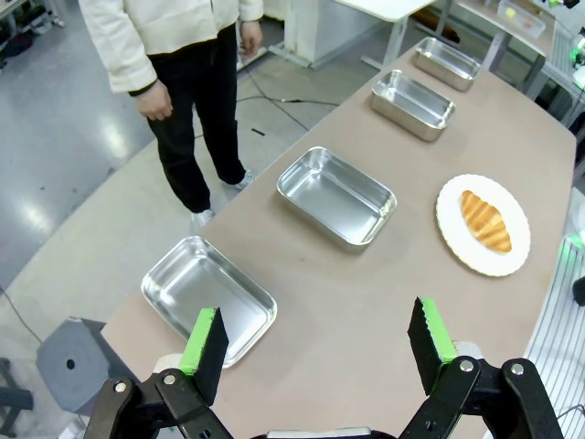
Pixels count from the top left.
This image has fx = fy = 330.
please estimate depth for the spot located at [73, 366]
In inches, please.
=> 32.6 inches
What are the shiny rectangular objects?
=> They are empty metal trays.
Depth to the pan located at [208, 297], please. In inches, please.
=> 19.8 inches
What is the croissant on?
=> A white plate
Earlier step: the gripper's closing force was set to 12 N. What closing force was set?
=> The closing force was set to 12 N.
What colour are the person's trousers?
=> Black
